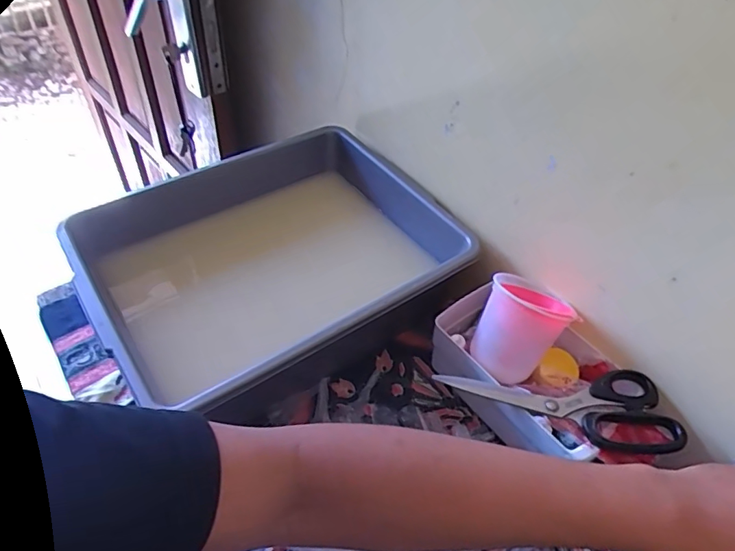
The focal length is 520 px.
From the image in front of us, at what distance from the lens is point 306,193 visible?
727mm

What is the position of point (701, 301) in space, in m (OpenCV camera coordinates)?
(0.270, 0.021, 0.421)

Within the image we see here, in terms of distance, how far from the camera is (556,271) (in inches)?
21.62

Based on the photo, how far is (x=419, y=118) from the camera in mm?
609

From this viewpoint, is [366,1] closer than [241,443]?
No

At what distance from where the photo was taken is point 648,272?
1.491ft

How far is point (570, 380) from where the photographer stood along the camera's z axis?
52.2 cm

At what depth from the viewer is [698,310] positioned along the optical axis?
1.398ft

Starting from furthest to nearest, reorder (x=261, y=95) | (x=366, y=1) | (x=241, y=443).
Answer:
(x=261, y=95) > (x=366, y=1) > (x=241, y=443)

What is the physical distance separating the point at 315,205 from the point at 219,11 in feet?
1.094

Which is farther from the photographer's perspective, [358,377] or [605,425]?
[358,377]

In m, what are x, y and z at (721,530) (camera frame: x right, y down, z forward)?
(0.220, 0.159, 0.325)

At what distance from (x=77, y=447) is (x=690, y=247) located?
0.450 metres

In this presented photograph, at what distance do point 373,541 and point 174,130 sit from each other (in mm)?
913

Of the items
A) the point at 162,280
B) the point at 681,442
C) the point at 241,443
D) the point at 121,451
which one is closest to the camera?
the point at 121,451

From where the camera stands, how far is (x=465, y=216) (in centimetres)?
63.6

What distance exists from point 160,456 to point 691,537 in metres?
0.326

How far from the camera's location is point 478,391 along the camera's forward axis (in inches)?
19.44

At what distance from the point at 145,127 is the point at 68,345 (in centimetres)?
71.2

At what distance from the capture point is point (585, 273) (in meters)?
0.515

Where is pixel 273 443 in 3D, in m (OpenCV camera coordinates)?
(-0.060, 0.107, 0.333)

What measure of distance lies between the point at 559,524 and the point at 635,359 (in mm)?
215

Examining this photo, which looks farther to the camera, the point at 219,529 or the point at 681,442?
the point at 681,442
